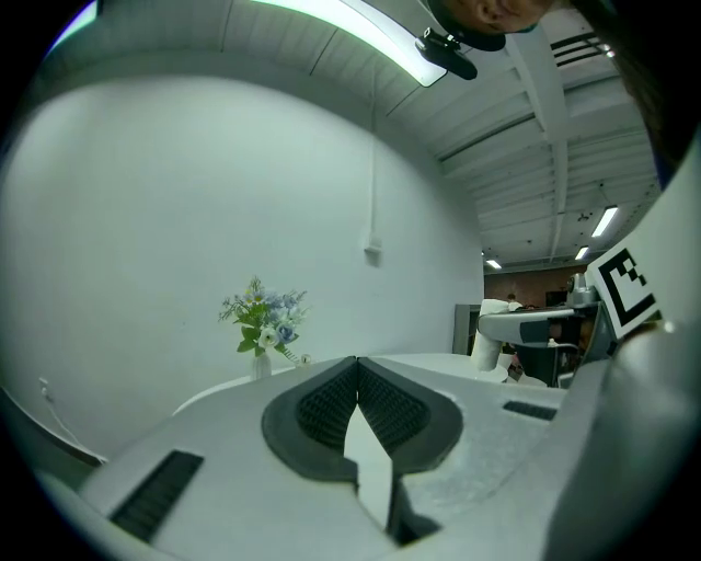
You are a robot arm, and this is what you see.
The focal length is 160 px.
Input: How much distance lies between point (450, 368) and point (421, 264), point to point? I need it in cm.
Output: 68.1 cm.
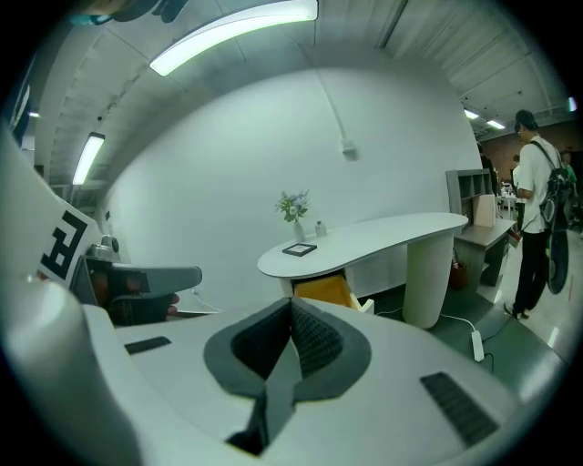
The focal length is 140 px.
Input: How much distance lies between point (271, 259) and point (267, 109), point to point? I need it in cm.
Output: 113.5 cm.
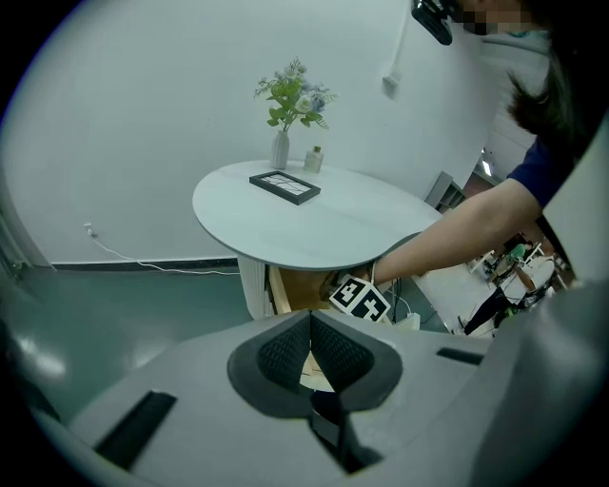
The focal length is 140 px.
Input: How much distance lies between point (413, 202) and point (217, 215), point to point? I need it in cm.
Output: 86.3 cm.
